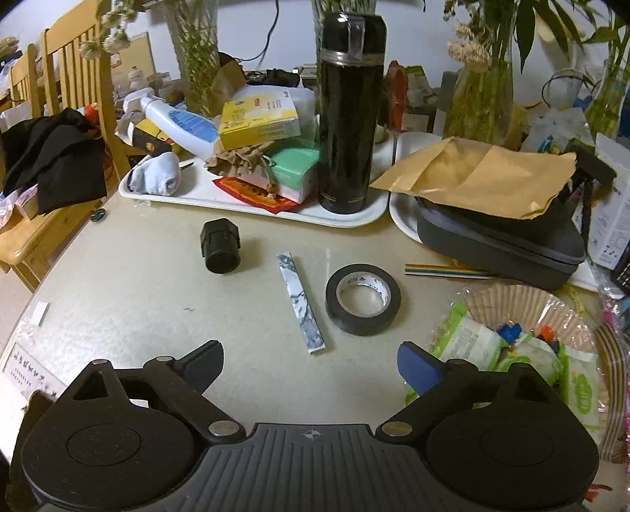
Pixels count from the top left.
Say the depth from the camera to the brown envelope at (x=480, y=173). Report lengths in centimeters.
23.3 centimeters
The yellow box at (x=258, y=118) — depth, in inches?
12.5 inches
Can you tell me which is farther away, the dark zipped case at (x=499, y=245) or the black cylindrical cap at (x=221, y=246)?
the black cylindrical cap
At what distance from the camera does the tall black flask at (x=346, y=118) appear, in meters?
0.267 meters
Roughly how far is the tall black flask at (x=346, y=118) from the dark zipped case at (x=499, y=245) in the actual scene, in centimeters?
19.4 centimeters
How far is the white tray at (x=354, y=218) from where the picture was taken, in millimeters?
341 millimeters
